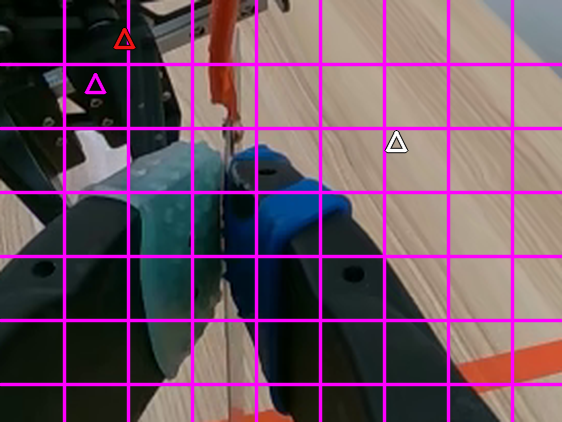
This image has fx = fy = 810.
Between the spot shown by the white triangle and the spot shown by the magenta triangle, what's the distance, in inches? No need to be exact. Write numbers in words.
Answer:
Thirteen inches.
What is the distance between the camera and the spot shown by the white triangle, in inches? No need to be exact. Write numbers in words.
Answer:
Twenty-three inches.
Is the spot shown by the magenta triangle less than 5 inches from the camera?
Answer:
No.
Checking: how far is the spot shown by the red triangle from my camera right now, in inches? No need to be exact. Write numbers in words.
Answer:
Eleven inches.
